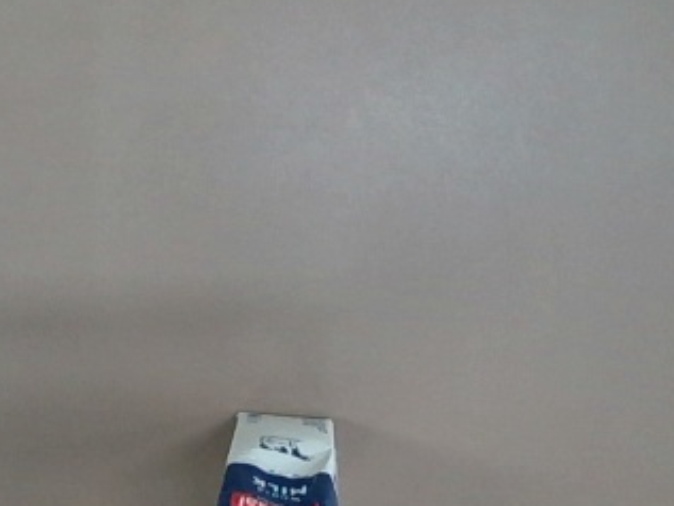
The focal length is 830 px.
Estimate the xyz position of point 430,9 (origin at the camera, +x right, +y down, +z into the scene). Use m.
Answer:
(0.069, -0.182, 0.632)

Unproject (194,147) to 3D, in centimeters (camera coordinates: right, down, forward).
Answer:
(-10.9, -8.0, 62.8)

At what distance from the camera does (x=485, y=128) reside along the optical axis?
64.1 cm

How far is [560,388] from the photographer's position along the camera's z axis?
2.168ft

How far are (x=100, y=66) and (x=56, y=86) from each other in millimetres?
37

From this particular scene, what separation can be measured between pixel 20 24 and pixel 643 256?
0.509m

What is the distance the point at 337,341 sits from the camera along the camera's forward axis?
25.46 inches

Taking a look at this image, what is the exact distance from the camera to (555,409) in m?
0.662

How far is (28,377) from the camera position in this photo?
2.077ft

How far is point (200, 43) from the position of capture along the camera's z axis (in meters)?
0.623

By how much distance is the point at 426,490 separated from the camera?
2.167ft

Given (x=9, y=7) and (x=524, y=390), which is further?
(x=524, y=390)

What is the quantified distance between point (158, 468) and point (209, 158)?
0.820 ft

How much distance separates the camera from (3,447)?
63.6 cm

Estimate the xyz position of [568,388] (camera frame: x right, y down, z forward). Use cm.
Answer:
(18.4, 10.8, 66.1)

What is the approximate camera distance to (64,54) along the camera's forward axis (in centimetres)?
61.7

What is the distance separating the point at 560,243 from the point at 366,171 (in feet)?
0.528

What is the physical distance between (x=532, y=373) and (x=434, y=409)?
82 millimetres

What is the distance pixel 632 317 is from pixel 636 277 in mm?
32
